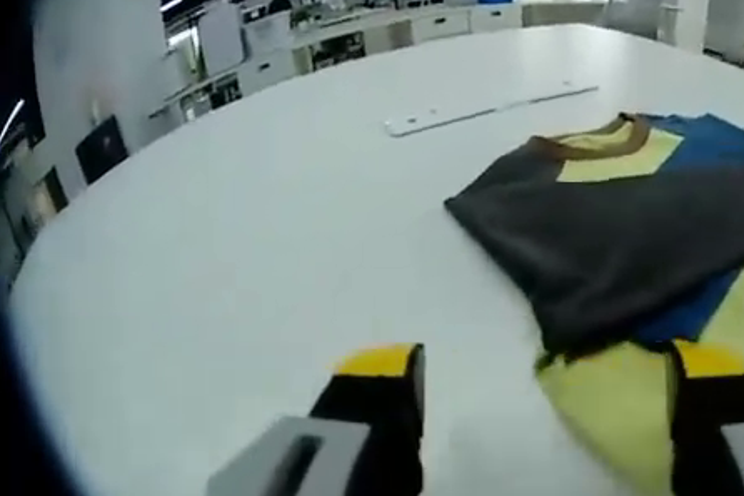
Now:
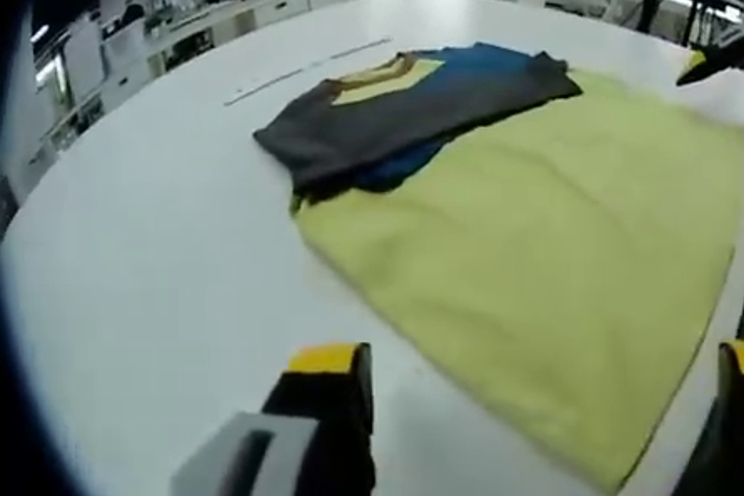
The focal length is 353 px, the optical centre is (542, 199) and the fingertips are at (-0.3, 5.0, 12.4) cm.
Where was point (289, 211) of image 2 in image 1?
[533, 364]
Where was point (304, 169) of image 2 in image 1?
[552, 302]
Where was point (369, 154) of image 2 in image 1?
[647, 293]
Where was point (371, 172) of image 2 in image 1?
[654, 324]
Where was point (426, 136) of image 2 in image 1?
[712, 269]
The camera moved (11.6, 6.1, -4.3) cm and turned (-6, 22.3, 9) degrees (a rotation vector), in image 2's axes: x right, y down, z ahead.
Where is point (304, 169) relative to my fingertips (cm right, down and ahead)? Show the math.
In image 1: (552, 302)
Lens distortion: too large to triangulate
Estimated depth ~ 21.6 cm
Right of the camera ~ -17.5 cm
Down from the camera ~ -2.2 cm
Offset = (right, down, depth) - fingertips = (-17.5, -2.2, 21.6) - (-0.3, 5.0, 12.4) = (-17.2, -7.2, 9.2) cm
Between the fingers? no
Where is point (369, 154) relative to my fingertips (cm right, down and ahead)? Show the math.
In image 1: (647, 293)
Lens distortion: too large to triangulate
Estimated depth ~ 23.9 cm
Right of the camera ~ -12.9 cm
Down from the camera ~ -3.4 cm
Offset = (right, down, depth) - fingertips = (-12.9, -3.4, 23.9) - (-0.3, 5.0, 12.4) = (-12.6, -8.4, 11.5) cm
Between the fingers? no
